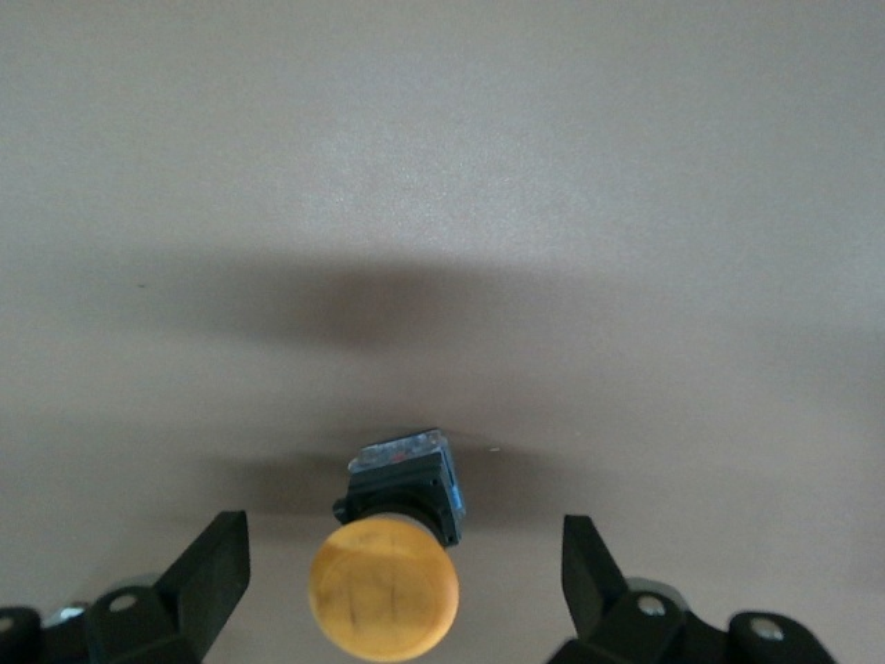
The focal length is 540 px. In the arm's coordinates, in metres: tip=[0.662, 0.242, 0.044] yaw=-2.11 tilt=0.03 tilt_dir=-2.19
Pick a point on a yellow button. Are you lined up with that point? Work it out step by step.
Yellow button: at (382, 577)
Going straight down, the gripper lands at: (410, 528)
Gap right in the image ≈ -0.007 m
Gap up in the image ≈ 0.004 m
Image right, in the arm's axes = (cos(yaw), sin(yaw)) = (cos(-2.11), sin(-2.11)) = (-0.513, -0.858)
Image up, in the arm's axes = (-sin(yaw), cos(yaw)) = (0.858, -0.513)
Move = gap right × image right + gap up × image up = -0.007 × (-0.513, -0.858) + 0.004 × (0.858, -0.513) = (0.007, 0.004) m
Target = tip + move = (0.662, 0.242) + (0.007, 0.004) = (0.669, 0.246) m
Length of the move = √(0.007² + 0.004²) = 0.008 m
Lined up (within 0.02 m)? 0.008 < 0.02, so yes
